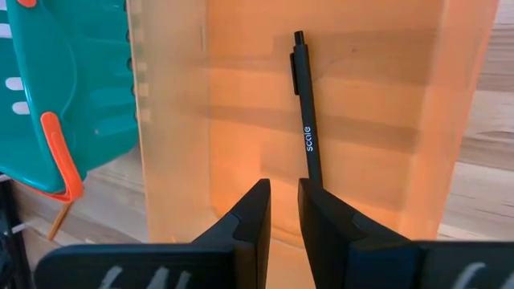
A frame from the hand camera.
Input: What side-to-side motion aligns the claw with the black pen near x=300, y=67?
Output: For the black pen near x=300, y=67: 1.6 centimetres right.
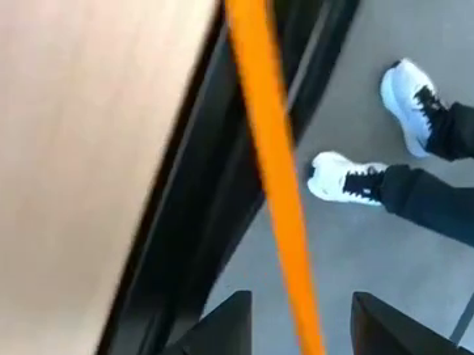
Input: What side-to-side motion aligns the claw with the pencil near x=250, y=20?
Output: For the pencil near x=250, y=20: 1.4 centimetres left.
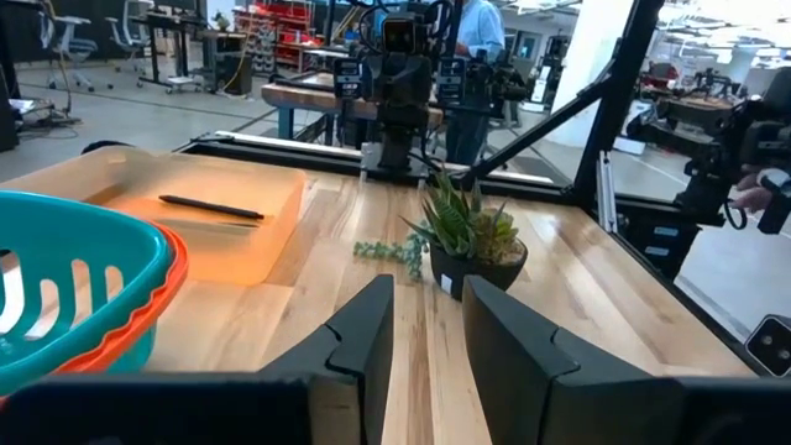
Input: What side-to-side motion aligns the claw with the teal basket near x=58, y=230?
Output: For the teal basket near x=58, y=230: 25.9 centimetres left.
